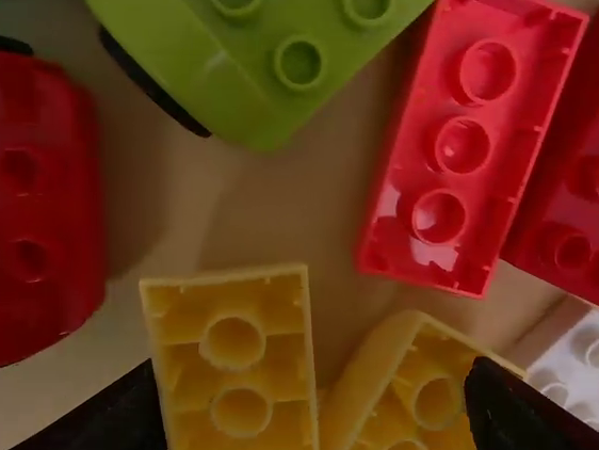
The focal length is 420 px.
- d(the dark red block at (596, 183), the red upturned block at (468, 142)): 2.7 cm.
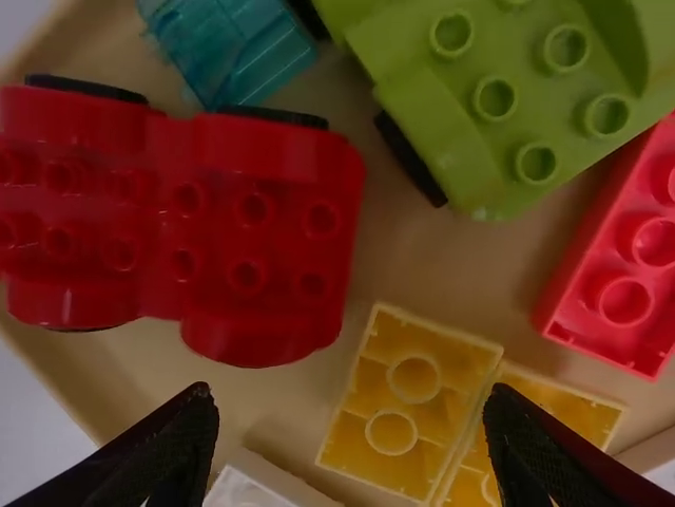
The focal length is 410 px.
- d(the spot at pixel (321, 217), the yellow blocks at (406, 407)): 5.3 cm.
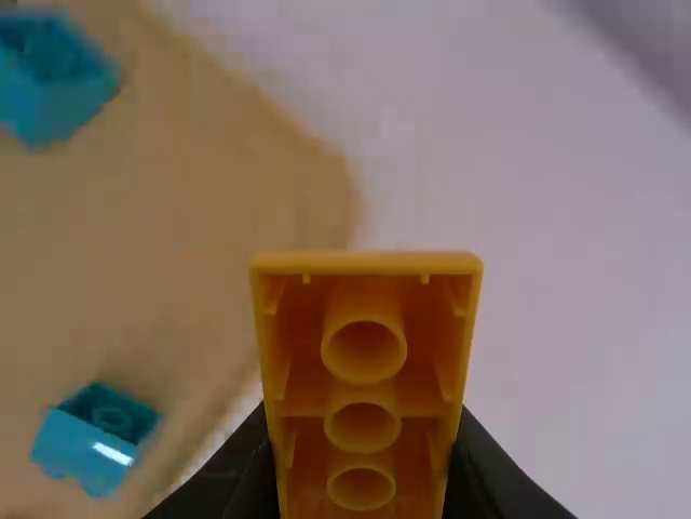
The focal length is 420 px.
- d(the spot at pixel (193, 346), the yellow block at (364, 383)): 11.8 cm.
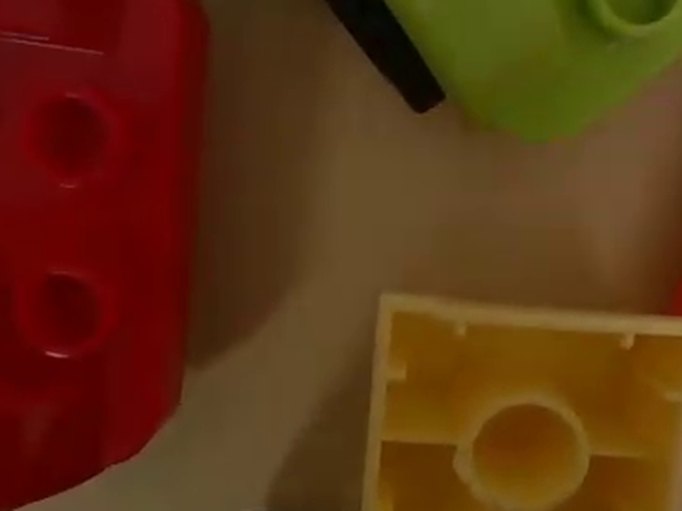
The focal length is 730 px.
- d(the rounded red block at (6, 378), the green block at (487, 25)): 5.4 cm.
